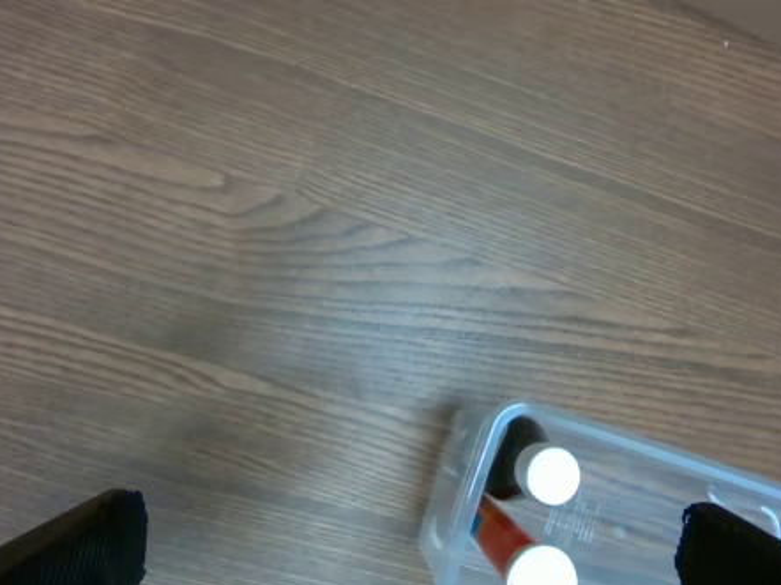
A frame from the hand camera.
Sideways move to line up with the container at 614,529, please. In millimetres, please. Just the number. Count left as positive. -152
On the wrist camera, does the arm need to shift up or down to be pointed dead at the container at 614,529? down
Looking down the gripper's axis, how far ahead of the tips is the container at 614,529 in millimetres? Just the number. 246
